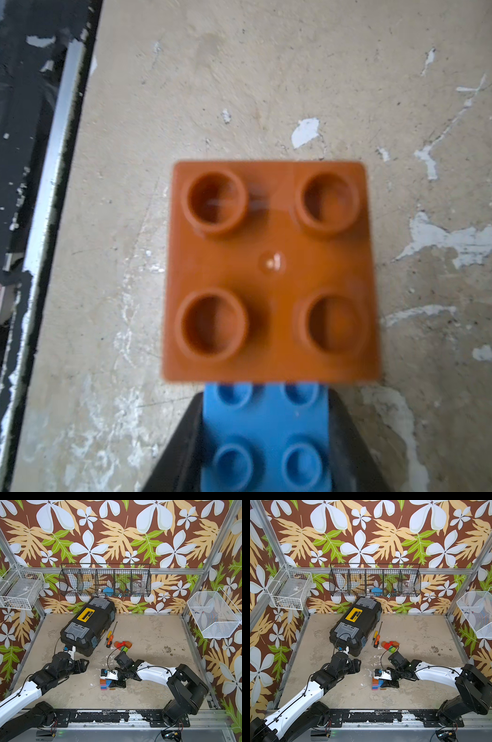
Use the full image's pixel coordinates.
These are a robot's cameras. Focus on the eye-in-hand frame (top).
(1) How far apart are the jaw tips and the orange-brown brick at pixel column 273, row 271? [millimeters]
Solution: about 53 millimeters
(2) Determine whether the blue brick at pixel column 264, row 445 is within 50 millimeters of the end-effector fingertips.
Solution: yes
